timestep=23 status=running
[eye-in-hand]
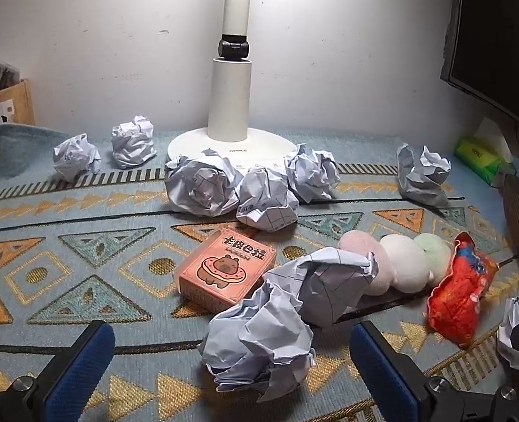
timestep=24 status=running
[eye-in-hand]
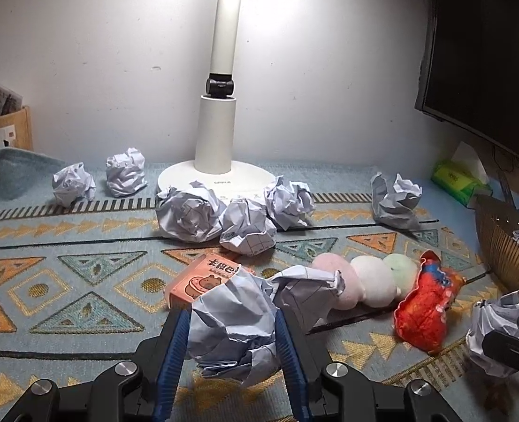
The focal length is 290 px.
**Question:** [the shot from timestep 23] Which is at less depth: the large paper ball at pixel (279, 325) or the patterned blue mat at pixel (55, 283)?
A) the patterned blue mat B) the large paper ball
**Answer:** B

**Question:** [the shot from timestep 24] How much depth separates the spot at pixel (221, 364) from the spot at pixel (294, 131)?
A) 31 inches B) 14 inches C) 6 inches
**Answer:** B

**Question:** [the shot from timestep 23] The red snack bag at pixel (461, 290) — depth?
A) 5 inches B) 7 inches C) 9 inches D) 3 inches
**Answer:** B

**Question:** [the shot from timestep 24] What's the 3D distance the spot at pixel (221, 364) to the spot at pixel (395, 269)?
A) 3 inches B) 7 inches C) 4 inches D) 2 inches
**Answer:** B

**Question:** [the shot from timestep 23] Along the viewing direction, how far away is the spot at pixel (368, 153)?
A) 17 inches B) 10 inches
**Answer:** A

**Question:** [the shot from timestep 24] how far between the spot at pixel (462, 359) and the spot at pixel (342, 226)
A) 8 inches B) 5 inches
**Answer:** A

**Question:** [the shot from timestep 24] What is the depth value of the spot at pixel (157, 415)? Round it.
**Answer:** 2 inches.

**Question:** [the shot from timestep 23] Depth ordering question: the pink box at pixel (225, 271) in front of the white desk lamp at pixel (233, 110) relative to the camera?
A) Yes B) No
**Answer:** A

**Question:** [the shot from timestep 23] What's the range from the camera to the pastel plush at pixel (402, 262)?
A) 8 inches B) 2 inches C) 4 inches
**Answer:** A

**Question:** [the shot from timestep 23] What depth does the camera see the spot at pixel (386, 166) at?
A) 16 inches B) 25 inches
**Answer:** A

